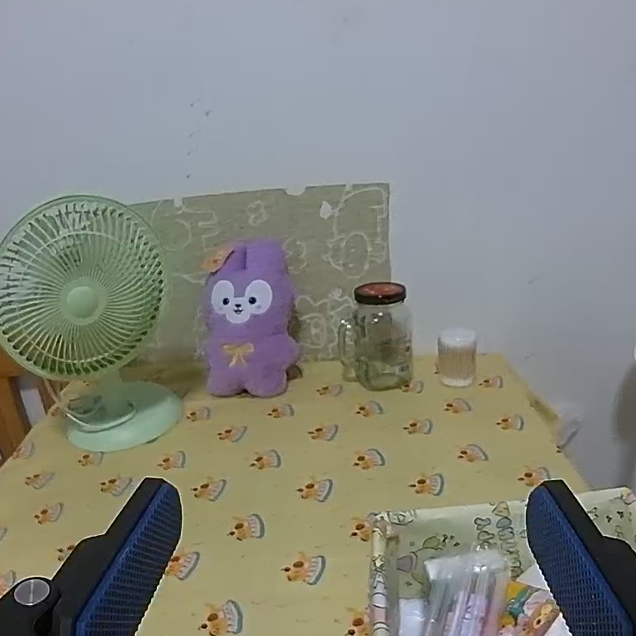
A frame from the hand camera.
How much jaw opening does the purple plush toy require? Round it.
12 centimeters wide.
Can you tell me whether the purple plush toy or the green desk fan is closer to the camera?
the green desk fan
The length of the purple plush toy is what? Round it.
Roughly 22 centimeters.
